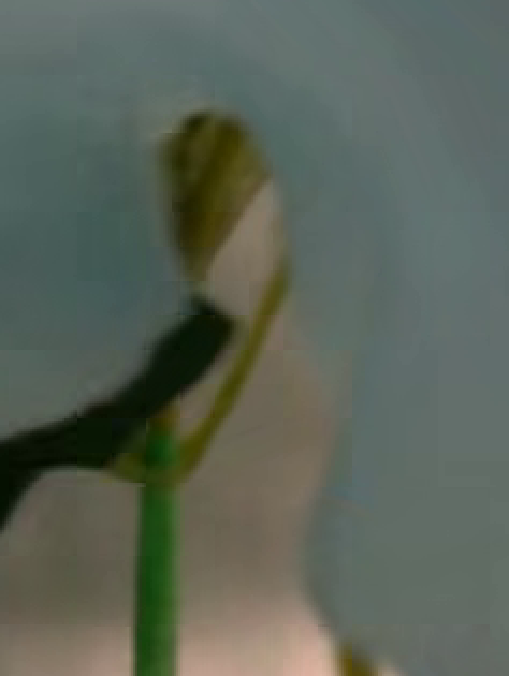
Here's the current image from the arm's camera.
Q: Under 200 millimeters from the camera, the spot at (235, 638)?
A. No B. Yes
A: B. Yes
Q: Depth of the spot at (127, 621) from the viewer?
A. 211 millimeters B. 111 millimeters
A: B. 111 millimeters
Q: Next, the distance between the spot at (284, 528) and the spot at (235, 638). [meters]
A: 0.017 meters
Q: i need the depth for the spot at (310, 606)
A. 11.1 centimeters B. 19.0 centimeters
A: A. 11.1 centimeters
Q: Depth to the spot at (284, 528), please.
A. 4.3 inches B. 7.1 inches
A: A. 4.3 inches
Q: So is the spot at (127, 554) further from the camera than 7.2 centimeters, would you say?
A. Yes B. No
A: A. Yes
